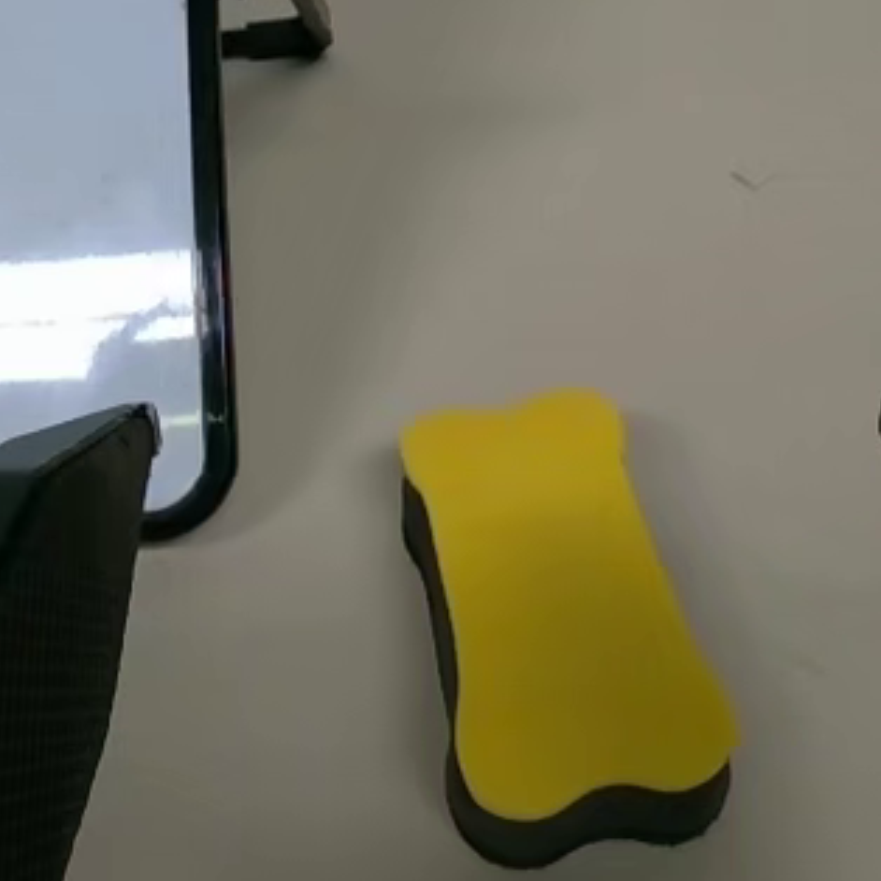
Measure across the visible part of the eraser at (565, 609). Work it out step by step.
True size ≈ 6.7 cm
Endpoints: (529, 399), (605, 841)
Size in the image = √((605 − 529)² + (841 − 399)²) = 448 px
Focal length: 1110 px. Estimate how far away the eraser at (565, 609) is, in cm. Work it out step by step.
Distance from the camera = focal length × true size / size in the image = 1110 × 6.7 / 448 = 16.6 cm
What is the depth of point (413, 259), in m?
0.234
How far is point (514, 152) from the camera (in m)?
0.258
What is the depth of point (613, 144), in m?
0.258
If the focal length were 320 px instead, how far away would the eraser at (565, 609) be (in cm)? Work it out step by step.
Distance from the camera = focal length × true size / size in the image = 320 × 6.7 / 448 = 4.8 cm
